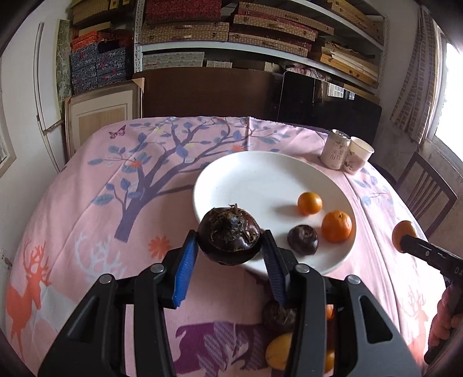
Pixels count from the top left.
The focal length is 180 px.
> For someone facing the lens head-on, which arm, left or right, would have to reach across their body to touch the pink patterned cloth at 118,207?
Left
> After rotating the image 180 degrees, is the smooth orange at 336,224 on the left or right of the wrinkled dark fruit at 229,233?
Left
